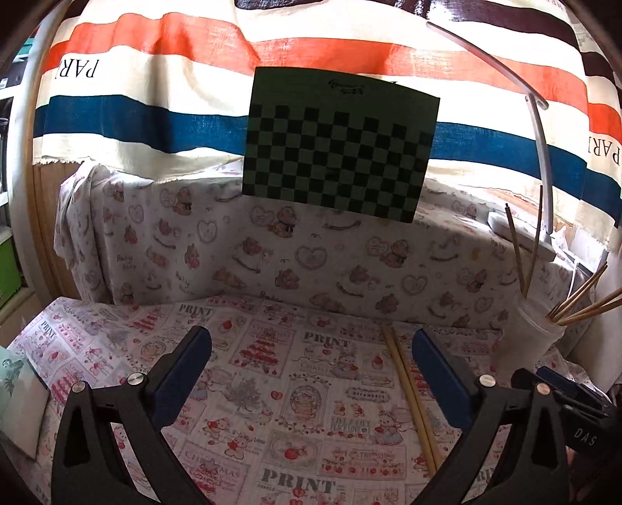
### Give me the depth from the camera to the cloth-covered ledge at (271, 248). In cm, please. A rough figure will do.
27 centimeters

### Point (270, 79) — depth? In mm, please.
168 millimeters

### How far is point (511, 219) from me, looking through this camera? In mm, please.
206 millimeters

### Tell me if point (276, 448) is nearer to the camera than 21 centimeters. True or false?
True

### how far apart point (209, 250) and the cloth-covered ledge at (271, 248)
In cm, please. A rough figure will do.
8 centimeters

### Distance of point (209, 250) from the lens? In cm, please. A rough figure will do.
28 centimeters

